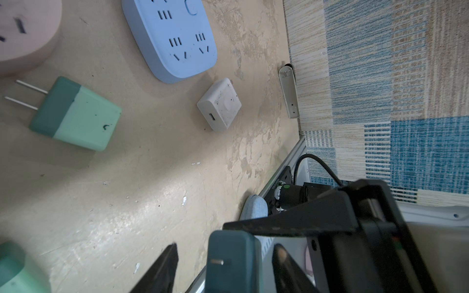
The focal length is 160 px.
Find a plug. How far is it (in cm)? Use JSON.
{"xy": [75, 117], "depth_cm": 12.3}
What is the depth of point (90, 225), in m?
0.149
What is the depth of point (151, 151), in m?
0.191
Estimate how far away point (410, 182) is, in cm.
51.0
